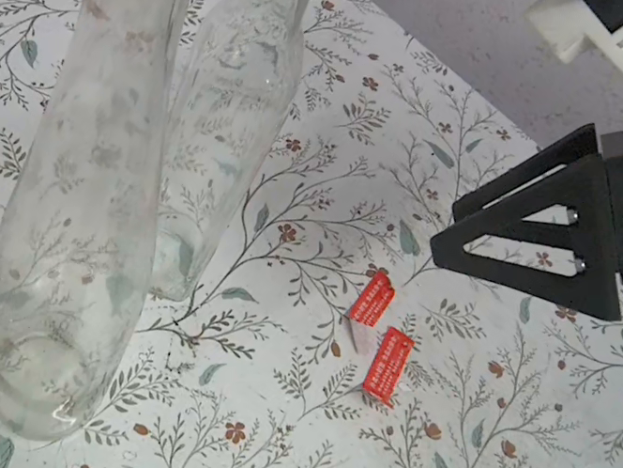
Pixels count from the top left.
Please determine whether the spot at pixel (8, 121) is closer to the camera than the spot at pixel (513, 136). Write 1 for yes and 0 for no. 1
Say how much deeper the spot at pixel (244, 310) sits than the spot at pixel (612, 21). Approx. 4.7 in
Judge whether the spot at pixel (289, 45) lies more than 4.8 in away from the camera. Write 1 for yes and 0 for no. 1
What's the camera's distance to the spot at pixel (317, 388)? Approx. 17.4 in
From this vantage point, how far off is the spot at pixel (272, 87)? Approx. 12.4 in
